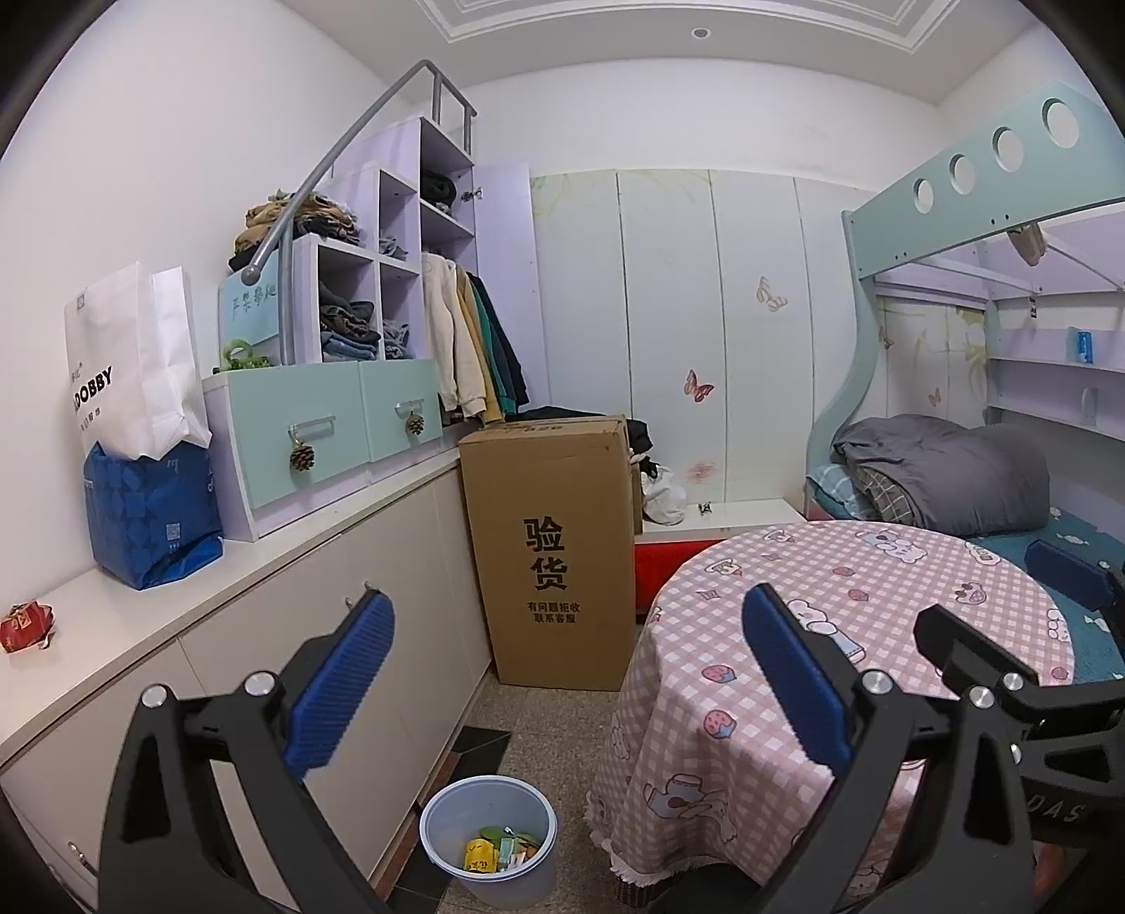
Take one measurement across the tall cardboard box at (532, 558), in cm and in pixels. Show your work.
Real size ≈ 44.5 cm
Edge pixels: (476, 562), (632, 552)
Apparent size = √((632 − 476)² + (562 − 552)²) = 156 px
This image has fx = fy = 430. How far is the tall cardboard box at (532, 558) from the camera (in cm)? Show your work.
Depth = focal length × real size / apparent size = 430 × 44.5 / 156 = 122.7 cm
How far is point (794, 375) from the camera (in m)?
1.595
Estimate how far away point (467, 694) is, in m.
1.124
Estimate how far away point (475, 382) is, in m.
1.289
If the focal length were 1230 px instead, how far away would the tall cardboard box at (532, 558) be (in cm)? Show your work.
Depth = focal length × real size / apparent size = 1230 × 44.5 / 156 = 350.9 cm
